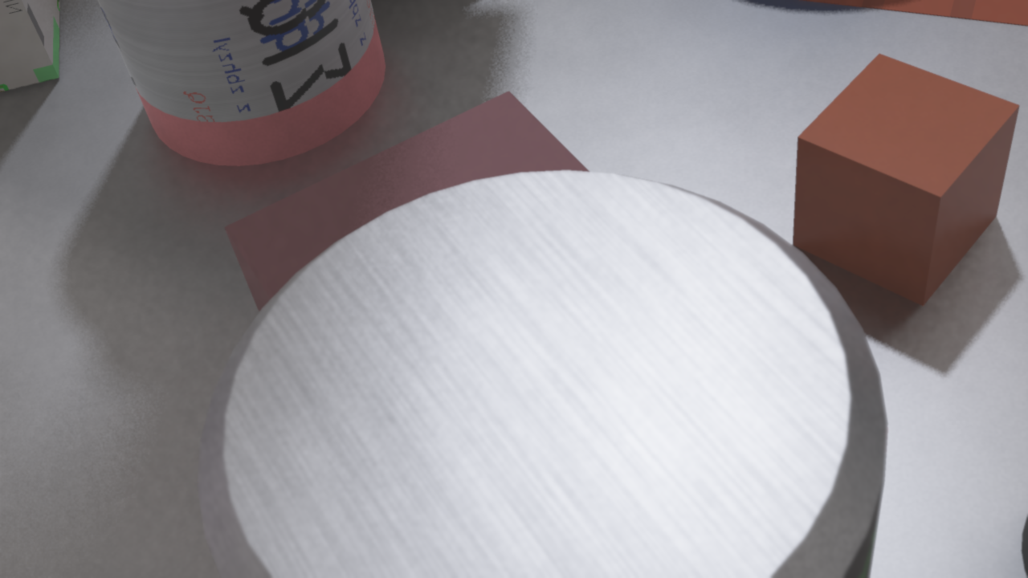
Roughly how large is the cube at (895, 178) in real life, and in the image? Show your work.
True size ≈ 4.6 cm
Endpoints: (860, 275), (935, 73)
Size in the image = √((935 − 860)² + (275 − 73)²) = 215 px
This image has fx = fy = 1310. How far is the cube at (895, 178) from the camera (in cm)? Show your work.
Depth = focal length × true size / size in the image = 1310 × 4.6 / 215 = 28.0 cm
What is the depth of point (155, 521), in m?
0.267
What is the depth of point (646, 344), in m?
0.140
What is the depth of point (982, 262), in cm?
28.6
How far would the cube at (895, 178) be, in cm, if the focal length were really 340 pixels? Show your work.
Depth = focal length × true size / size in the image = 340 × 4.6 / 215 = 7.3 cm
